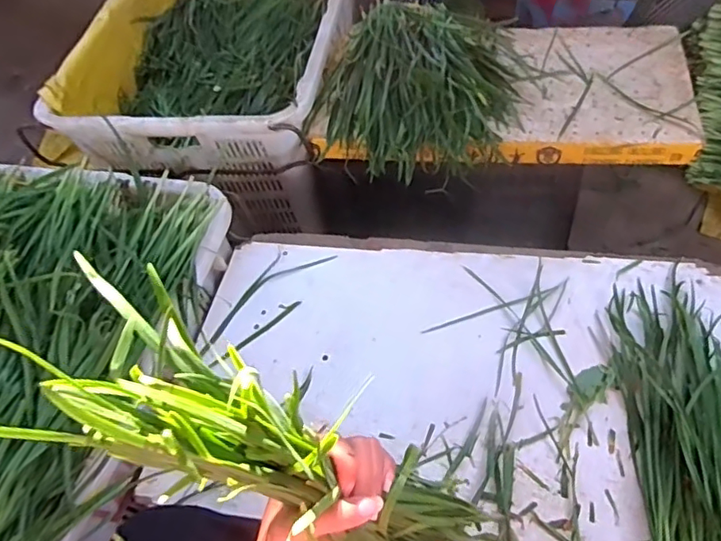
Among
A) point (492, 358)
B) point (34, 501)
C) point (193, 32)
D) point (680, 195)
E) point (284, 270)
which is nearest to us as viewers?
point (34, 501)

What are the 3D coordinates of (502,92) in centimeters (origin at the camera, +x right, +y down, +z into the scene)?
(24.3, -30.0, 93.0)

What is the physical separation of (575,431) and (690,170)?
2.516ft

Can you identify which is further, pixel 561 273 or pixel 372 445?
pixel 561 273

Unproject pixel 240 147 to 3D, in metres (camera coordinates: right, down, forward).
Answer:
(-0.190, -0.201, 0.963)

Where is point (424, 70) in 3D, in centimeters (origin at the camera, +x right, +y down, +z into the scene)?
(10.9, -32.5, 91.2)

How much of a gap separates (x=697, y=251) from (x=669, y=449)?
1.955ft

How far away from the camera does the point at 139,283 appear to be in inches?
28.32

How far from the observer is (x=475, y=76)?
893 millimetres

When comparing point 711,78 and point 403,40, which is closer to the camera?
point 403,40

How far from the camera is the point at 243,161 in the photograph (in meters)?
0.985

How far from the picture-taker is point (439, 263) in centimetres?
77.3

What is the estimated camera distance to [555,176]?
37.29 inches

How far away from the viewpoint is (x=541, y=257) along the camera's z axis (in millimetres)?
735

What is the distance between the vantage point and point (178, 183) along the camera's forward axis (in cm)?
81.2

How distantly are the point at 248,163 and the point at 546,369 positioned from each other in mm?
610

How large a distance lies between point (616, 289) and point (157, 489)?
0.600 m

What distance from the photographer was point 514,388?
64.4cm

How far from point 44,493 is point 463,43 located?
848 millimetres

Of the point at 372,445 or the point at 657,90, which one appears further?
the point at 657,90

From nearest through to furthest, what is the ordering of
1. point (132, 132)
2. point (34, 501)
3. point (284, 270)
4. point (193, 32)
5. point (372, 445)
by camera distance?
point (372, 445) < point (34, 501) < point (284, 270) < point (132, 132) < point (193, 32)

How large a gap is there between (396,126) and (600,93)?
35.0 cm

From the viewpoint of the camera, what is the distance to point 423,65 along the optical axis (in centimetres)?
91.7
